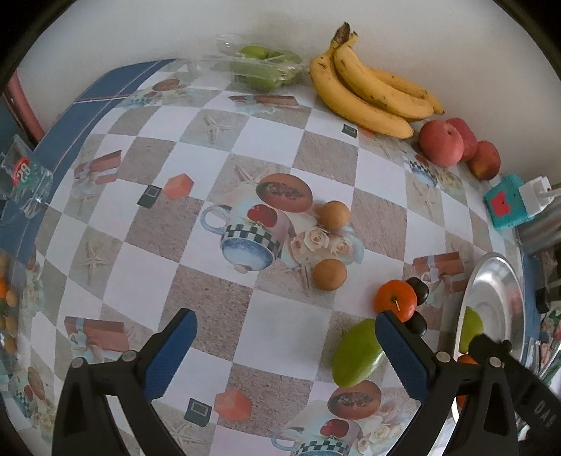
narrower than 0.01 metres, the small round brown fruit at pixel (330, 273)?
no
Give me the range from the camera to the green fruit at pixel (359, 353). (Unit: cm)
12.9 centimetres
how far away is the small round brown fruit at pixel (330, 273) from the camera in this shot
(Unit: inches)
6.1 inches
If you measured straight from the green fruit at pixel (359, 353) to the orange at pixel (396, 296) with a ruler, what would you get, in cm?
5.3 centimetres
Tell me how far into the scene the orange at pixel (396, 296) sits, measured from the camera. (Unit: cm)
14.9 centimetres
